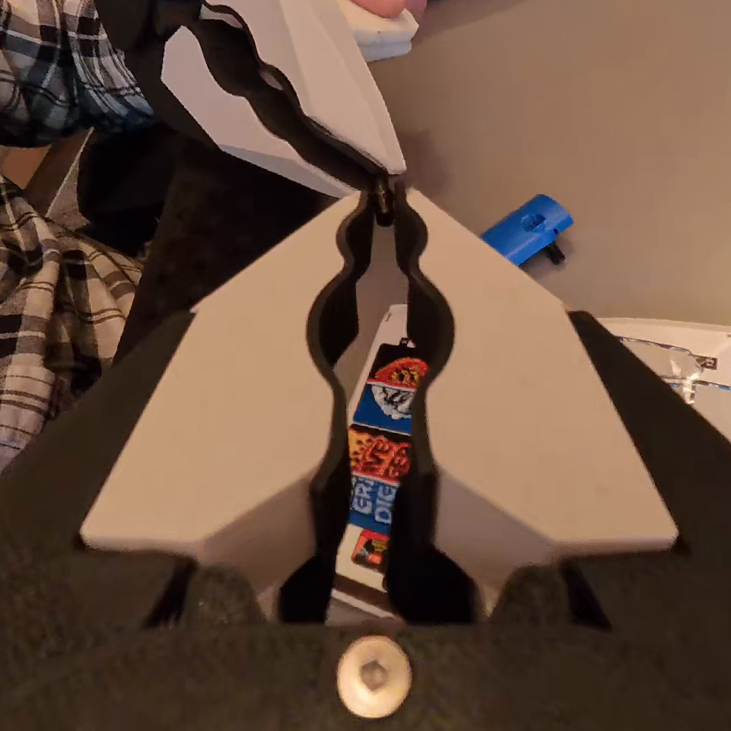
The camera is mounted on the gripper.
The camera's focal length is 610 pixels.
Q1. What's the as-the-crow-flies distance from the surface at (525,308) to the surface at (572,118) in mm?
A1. 195 mm.

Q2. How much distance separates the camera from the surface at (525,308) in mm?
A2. 95 mm.

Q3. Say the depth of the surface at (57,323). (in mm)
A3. 303 mm.

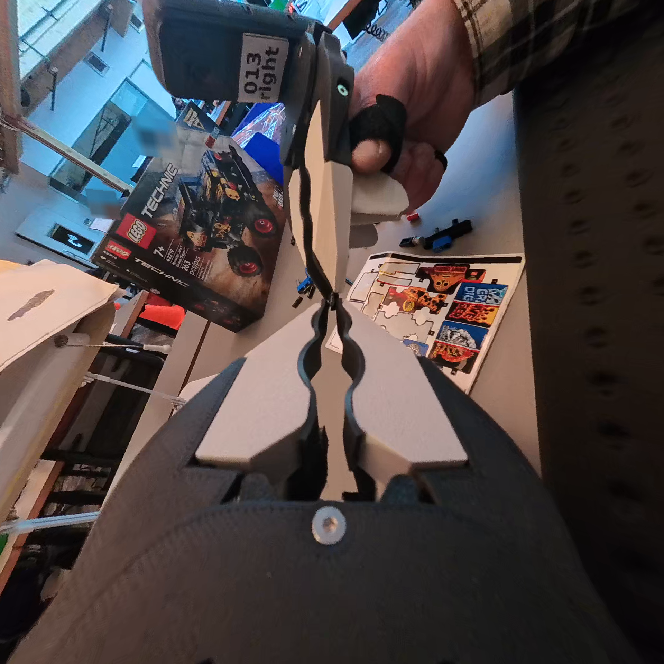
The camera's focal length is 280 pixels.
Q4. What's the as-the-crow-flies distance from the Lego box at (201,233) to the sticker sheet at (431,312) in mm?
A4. 297 mm.

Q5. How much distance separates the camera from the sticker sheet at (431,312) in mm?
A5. 214 mm.

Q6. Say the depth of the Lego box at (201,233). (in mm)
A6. 350 mm.

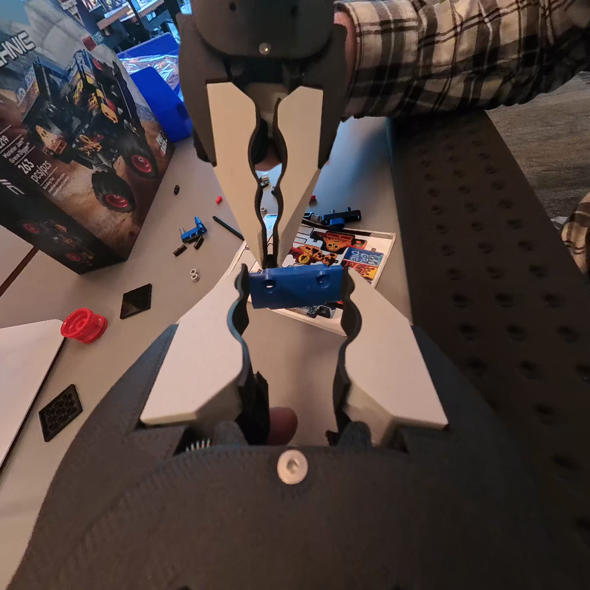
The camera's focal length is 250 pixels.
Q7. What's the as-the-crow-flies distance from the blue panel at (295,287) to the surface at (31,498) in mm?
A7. 247 mm.

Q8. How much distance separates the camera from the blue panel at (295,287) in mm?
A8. 148 mm.

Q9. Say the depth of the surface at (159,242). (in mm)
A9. 306 mm.

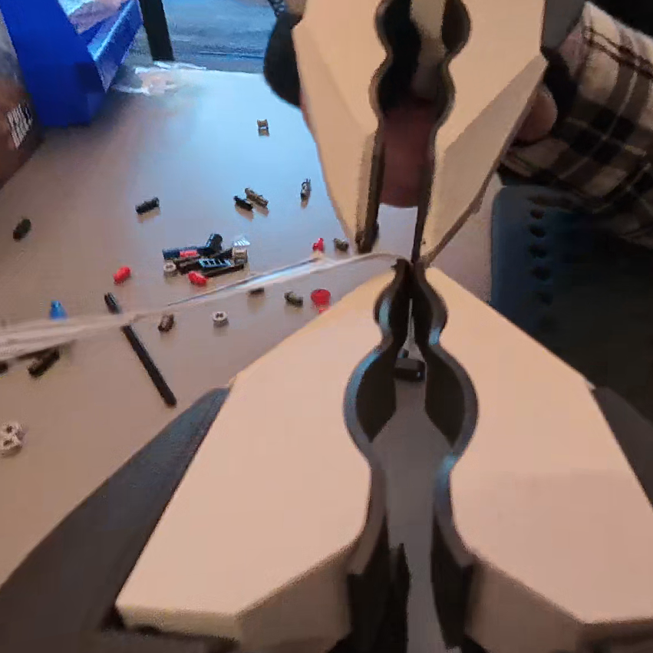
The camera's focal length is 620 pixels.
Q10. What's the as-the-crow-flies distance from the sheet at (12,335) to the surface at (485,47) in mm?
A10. 262 mm.

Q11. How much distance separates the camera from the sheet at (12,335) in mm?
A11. 320 mm.

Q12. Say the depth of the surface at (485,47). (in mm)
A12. 150 mm.

